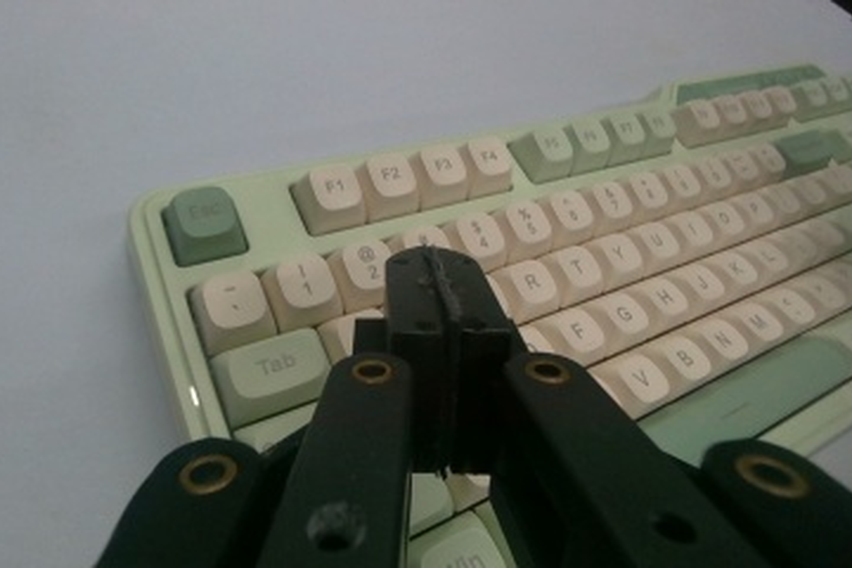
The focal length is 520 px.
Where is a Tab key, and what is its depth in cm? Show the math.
Location: (268, 368)
Opposite edges: (219, 394), (324, 359)
Span in the image = sqrt((324 - 219)^2 + (394 - 359)^2) = 111 px
Physical span: about 2.6 cm
Distance = focal length * physical span / span in the image = 520 * 2.6 / 111 = 12.2 cm
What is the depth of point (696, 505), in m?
0.049
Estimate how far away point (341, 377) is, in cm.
7.1
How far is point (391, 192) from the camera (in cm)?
15.5
